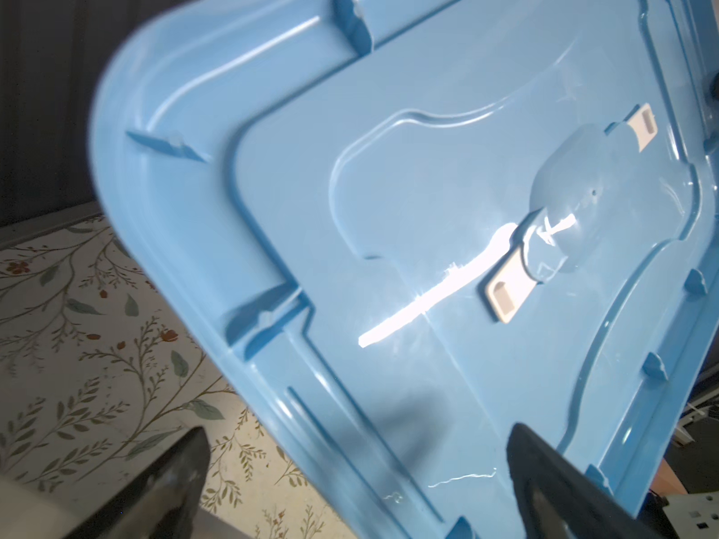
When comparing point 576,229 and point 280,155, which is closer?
point 280,155

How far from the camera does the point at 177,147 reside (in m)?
0.070

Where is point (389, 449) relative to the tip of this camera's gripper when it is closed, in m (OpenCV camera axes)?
(0.011, 0.001, -0.001)

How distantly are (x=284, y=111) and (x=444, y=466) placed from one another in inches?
4.56

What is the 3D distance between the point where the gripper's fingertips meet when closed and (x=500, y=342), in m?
0.068

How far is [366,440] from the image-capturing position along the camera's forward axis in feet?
0.291

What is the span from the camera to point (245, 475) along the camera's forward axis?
274mm

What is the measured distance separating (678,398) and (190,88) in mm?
244

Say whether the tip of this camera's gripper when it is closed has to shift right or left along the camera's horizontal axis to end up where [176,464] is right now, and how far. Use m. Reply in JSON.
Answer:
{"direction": "left", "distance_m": 0.046}

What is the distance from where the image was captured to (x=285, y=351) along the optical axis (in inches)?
3.11

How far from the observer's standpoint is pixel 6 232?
0.319 m

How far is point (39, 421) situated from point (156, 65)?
0.292 metres

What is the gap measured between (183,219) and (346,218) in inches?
1.69

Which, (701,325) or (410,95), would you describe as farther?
(701,325)

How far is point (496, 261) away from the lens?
0.121 meters

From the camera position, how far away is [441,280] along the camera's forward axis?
0.107 metres

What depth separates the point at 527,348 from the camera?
12.8 centimetres

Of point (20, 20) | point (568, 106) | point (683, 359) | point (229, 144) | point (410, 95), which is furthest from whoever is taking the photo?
point (20, 20)

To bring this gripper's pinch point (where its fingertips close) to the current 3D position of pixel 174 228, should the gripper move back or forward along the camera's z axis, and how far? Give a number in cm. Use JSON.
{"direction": "back", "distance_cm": 2.4}

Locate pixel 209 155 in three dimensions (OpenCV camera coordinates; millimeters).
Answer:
(-37, -27, 75)

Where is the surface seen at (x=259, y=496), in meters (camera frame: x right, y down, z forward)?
(-0.090, 0.189, 0.269)

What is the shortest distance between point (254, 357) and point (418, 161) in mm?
78

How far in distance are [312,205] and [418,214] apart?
1.50 inches

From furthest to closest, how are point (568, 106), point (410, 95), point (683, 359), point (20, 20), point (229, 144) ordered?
1. point (20, 20)
2. point (683, 359)
3. point (568, 106)
4. point (410, 95)
5. point (229, 144)

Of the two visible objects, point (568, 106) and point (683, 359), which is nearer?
point (568, 106)

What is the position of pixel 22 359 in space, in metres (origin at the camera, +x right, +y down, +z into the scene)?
(-0.275, 0.069, 0.244)

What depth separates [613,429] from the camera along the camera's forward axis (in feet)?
0.502
